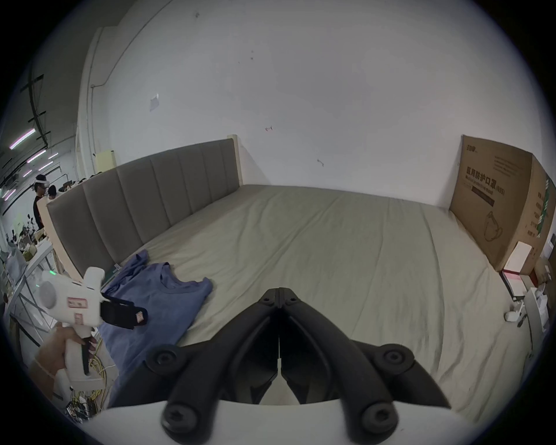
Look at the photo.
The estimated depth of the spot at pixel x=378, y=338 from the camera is 22.9 centimeters.
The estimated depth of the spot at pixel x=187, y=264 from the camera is 45.4 centimeters.
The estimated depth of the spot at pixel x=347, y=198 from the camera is 82.9 centimeters.
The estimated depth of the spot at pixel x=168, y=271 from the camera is 41.1 centimeters.
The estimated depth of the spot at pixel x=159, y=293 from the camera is 34.8 centimeters.
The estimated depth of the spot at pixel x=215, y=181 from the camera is 93.2 centimeters.
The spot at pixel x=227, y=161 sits 100.0 centimeters from the camera.
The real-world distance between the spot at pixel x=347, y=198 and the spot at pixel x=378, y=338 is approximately 71.7 centimeters.
